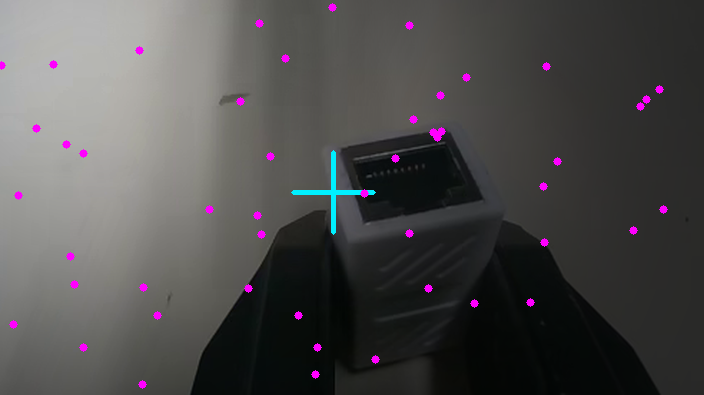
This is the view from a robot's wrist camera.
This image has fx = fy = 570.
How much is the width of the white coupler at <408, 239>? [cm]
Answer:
2.1 cm.
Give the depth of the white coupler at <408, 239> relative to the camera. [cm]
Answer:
7.1 cm.
